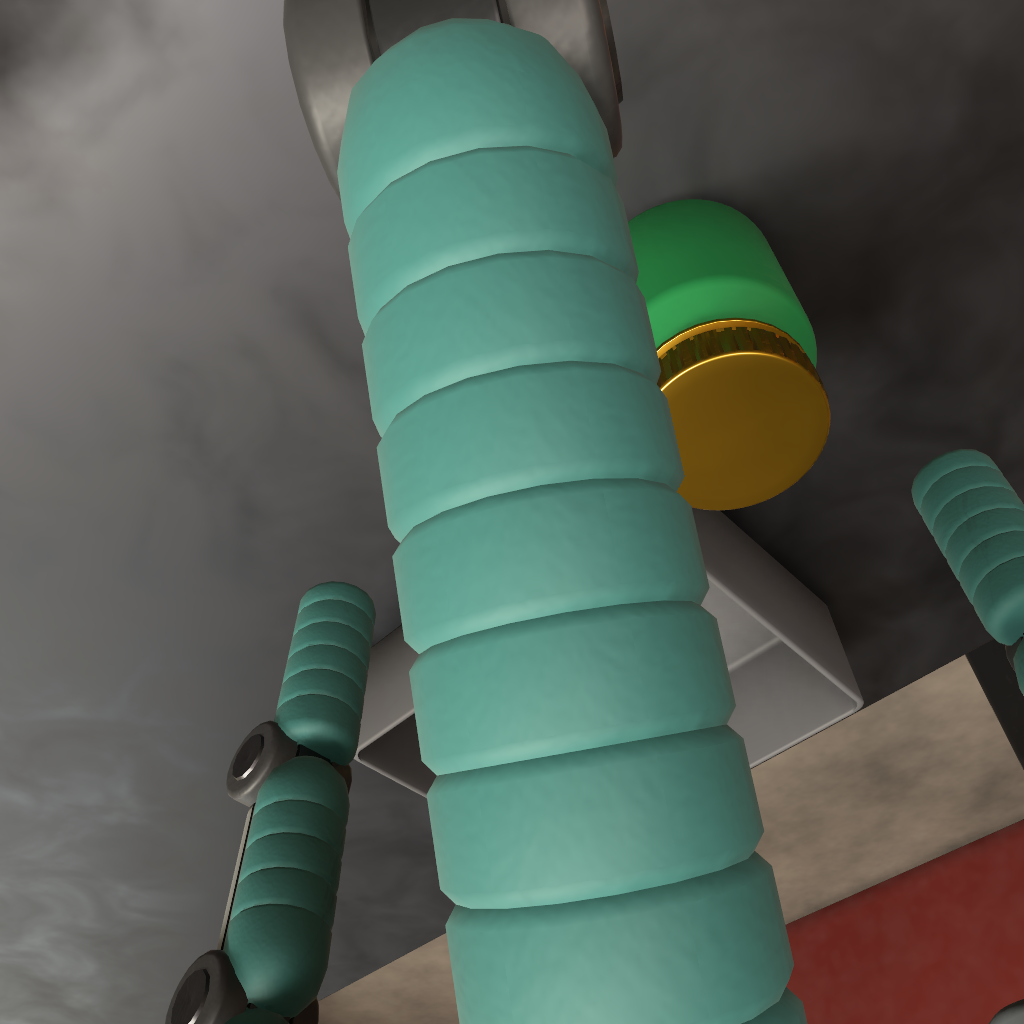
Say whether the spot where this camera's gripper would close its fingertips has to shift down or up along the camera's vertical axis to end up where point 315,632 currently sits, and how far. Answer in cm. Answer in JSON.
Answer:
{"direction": "down", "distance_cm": 4.4}

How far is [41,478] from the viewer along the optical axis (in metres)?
0.40

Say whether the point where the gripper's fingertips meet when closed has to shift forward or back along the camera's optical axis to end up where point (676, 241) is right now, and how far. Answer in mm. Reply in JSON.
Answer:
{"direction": "forward", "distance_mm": 133}

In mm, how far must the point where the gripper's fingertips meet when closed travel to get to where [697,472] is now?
120

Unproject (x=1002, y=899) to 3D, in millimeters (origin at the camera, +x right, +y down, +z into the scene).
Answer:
(1034, 817, 2057)

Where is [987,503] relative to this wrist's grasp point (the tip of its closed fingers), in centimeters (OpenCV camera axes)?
(6.8, 1.9, -0.5)

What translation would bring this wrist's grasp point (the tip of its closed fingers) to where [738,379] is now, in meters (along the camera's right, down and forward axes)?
(0.047, -0.016, 0.093)

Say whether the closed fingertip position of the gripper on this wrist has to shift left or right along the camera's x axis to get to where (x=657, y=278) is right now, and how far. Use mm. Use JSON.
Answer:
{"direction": "right", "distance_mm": 29}

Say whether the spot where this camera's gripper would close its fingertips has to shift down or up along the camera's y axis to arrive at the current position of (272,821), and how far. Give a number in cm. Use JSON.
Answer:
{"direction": "down", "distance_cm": 7.1}

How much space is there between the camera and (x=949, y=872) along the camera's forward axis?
2168 mm

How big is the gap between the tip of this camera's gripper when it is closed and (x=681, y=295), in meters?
0.12

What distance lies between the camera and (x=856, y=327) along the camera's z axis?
36.7 cm

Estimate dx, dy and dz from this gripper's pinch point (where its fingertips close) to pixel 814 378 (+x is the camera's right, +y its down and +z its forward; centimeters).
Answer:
(6.8, -1.6, 9.4)

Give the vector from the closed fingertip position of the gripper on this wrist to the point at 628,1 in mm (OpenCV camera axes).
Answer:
(20, -133, 120)

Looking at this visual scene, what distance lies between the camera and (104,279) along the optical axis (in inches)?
13.67

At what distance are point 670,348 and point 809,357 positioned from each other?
0.05 m

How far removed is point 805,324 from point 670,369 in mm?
52

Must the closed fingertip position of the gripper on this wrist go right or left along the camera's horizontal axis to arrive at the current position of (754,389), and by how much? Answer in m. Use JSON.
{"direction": "right", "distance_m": 0.052}

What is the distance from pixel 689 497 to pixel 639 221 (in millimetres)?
100

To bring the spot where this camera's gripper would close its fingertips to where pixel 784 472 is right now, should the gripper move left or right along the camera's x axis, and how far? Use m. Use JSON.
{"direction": "right", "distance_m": 0.066}
